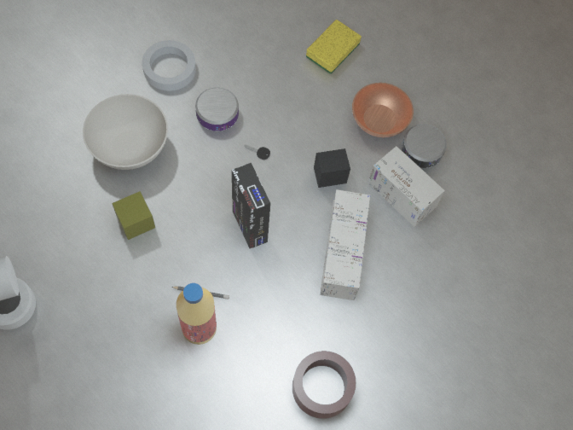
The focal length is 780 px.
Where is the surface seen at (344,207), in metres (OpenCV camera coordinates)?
(0.105, -0.013, 1.425)

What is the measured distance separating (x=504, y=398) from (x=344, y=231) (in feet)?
1.332

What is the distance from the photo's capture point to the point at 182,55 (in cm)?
161.8

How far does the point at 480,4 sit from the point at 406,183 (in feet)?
1.760

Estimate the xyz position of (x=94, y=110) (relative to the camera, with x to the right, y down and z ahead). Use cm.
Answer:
(-36.5, -19.8, 149.5)

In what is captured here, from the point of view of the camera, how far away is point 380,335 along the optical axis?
1.403 meters

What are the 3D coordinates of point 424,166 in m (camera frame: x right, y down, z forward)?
(0.272, -0.095, 1.538)

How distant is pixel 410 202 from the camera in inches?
56.72

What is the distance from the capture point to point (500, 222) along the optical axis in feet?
4.947

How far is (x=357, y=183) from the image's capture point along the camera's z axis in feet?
5.007

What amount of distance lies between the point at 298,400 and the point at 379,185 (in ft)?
1.445

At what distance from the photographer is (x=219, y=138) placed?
5.089 ft

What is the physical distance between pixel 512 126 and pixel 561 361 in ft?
1.604

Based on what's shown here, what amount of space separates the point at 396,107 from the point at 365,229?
1.031ft

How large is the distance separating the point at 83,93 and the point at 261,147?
374 mm

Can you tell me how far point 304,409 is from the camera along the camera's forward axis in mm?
1318

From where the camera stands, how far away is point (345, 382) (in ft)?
4.386

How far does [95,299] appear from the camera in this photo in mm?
1403
